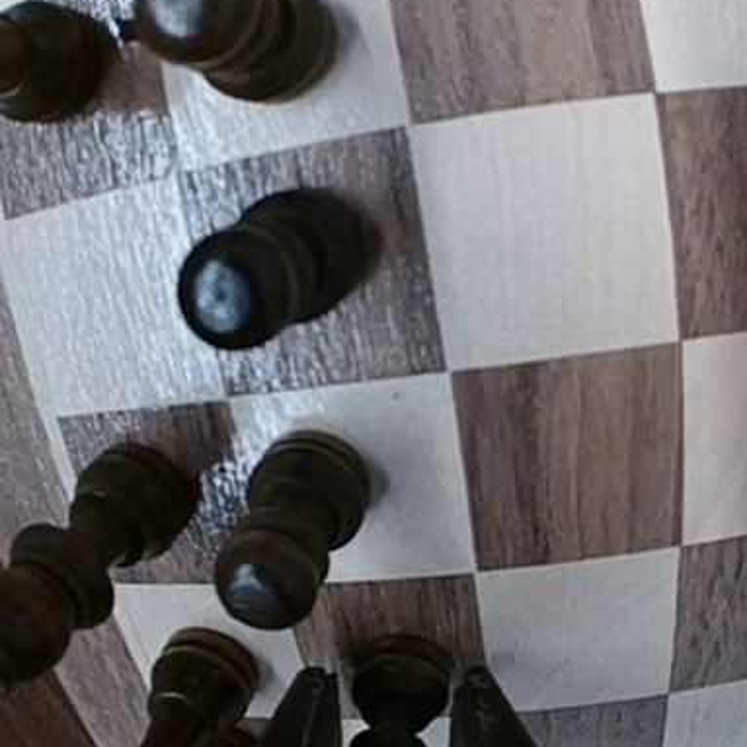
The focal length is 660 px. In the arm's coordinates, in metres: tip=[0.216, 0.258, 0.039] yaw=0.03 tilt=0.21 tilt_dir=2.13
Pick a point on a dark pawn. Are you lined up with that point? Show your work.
Dark pawn: at (133, 502)
Spot straight below the gripper: (395, 694)
Offset right in the picture ≈ -0.034 m
Offset up in the picture ≈ 0.035 m
Picture right, in the arm's axes = (cos(yaw), sin(yaw)) = (cos(0.03), sin(0.03)) = (1.000, 0.030)
Picture up, in the arm's axes = (-sin(yaw), cos(yaw)) = (-0.030, 1.000)
Move = offset right × picture right + offset up × picture up = -0.034 × (1.000, 0.030) + 0.035 × (-0.030, 1.000) = (-0.035, 0.034) m
New position = tip + move = (0.216, 0.258) + (-0.035, 0.034) = (0.181, 0.292) m
Distance to move = √((-0.035)² + 0.034²) = 0.049 m
Lined up (within 0.02 m)? 0.049 ≥ 0.02, so no
